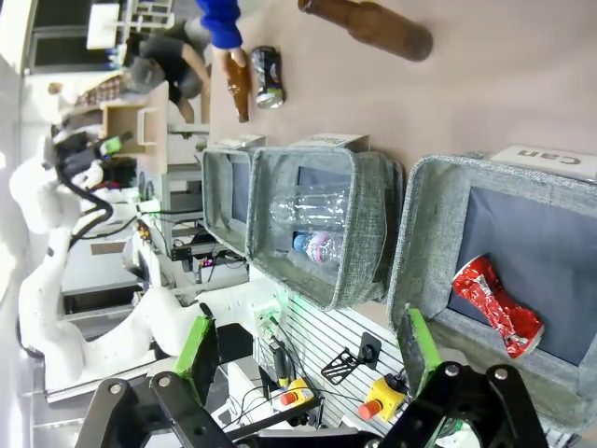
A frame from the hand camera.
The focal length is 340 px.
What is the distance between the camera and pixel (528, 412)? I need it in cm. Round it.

Around 8 cm

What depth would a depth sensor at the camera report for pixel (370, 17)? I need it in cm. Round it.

Around 32 cm

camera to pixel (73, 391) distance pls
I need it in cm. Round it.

Around 282 cm

